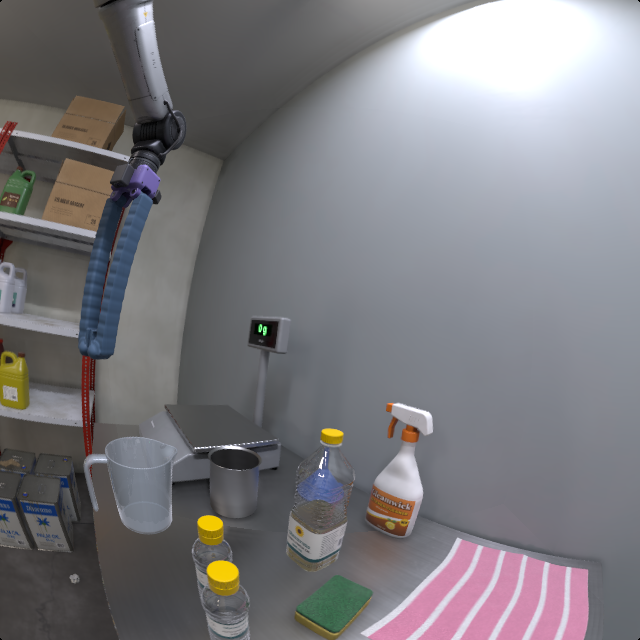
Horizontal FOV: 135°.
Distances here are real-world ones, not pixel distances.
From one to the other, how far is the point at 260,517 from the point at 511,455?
19.60 inches

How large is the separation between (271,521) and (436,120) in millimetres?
1061

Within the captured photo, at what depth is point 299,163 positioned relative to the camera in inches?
41.18

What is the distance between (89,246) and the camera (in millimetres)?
1162

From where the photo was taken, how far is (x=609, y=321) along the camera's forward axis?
276mm

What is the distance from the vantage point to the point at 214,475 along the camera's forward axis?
420 millimetres

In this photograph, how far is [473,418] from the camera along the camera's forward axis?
0.447 meters

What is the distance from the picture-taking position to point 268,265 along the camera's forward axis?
107.4cm

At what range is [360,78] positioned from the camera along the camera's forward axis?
0.844 meters

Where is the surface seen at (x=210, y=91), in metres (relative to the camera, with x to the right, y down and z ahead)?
(-0.692, -1.445, 1.189)

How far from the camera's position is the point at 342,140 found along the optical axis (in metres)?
0.860

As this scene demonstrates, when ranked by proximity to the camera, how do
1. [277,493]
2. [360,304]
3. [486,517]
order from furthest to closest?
[360,304] > [277,493] > [486,517]

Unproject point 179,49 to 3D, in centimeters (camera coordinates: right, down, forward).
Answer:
(-77.1, -148.4, 80.6)

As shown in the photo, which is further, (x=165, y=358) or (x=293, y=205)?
(x=165, y=358)

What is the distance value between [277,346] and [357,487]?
0.436 meters

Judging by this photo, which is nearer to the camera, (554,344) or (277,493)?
(554,344)

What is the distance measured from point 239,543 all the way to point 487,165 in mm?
914

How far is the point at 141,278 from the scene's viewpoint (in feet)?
5.409

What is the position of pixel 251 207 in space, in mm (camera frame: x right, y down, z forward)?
(-360, -591, 1314)

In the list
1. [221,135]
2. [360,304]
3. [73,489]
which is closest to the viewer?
[360,304]

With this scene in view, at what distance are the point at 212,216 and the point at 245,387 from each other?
1.389 metres

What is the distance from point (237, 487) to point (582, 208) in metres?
0.842

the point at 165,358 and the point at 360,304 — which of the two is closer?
the point at 360,304
